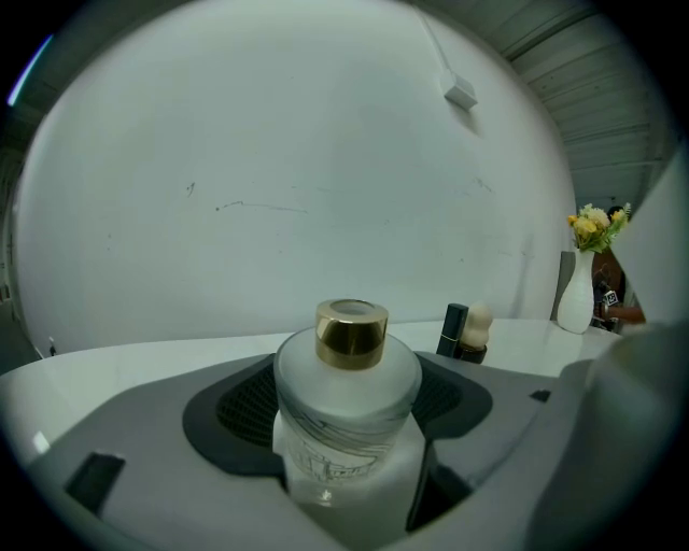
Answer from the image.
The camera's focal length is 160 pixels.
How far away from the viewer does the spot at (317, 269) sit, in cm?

23.7

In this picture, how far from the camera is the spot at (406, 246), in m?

0.262

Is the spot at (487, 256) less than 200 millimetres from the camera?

no

